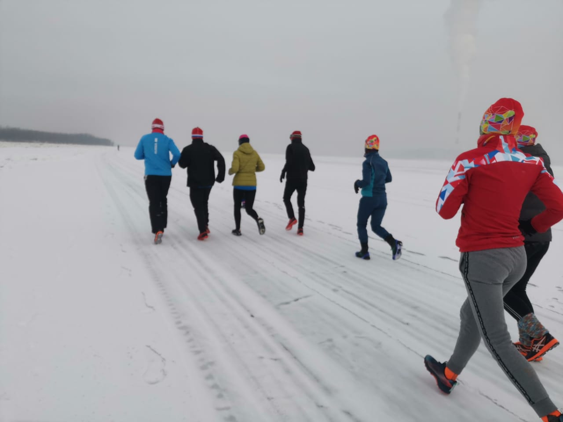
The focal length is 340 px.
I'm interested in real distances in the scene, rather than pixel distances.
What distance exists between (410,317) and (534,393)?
166 centimetres

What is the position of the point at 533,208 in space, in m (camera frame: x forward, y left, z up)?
(2.61, -1.94, 0.02)

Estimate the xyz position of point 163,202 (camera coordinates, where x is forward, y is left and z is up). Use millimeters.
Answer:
(6383, 2226, 153)

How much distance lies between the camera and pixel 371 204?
5281 mm

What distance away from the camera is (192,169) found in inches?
254

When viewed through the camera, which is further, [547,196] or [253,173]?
[253,173]

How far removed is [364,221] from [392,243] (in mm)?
554

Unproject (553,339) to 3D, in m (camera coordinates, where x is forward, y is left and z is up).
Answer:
(2.77, -2.23, -1.05)

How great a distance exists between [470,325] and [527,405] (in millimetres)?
754

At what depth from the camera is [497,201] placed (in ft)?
6.62

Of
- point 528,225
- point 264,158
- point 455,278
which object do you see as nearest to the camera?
point 528,225

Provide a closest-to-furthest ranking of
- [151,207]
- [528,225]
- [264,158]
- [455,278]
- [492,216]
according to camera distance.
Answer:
[492,216]
[528,225]
[455,278]
[151,207]
[264,158]

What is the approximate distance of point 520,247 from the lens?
2.10 meters

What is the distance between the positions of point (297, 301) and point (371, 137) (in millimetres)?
2726

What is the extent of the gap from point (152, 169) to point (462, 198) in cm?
535

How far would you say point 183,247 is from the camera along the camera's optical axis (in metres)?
5.96

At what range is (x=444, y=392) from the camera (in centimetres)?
247

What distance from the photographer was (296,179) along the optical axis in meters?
7.00

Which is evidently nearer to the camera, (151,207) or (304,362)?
(304,362)

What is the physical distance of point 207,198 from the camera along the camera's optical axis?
6652mm

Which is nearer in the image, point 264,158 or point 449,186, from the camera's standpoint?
point 449,186

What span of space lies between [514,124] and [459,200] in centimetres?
55

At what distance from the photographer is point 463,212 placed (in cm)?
222
